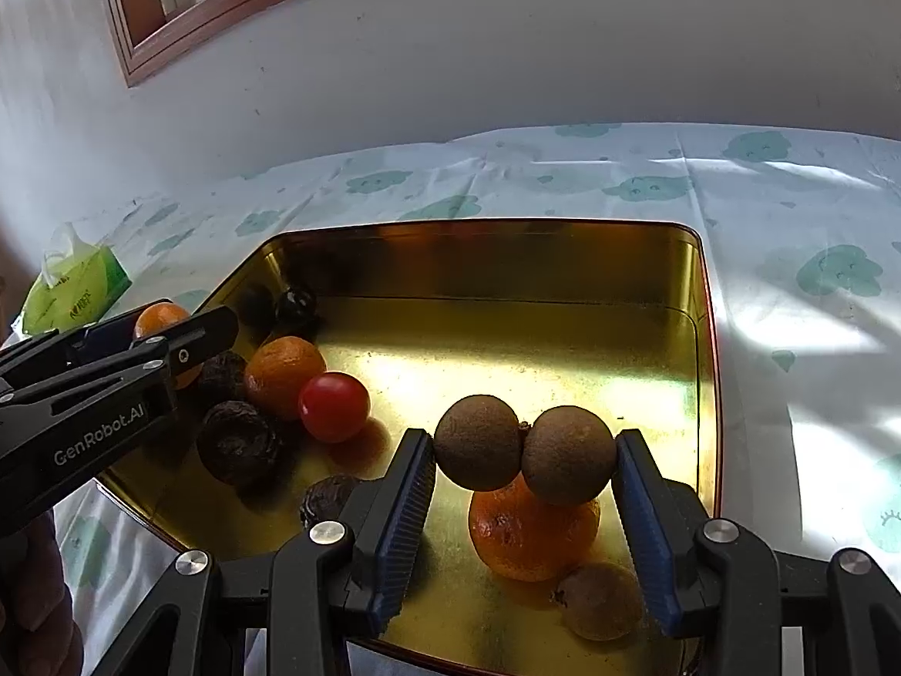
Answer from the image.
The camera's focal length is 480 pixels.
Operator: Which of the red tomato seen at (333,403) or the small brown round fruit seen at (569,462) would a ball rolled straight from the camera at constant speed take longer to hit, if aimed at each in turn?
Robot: the red tomato
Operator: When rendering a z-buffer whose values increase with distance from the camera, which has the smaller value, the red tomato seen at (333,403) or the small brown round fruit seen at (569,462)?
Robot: the small brown round fruit
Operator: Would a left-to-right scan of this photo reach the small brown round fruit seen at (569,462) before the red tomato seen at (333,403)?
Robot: no
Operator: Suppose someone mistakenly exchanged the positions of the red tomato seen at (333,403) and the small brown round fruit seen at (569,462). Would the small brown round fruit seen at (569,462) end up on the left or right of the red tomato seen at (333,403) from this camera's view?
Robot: left
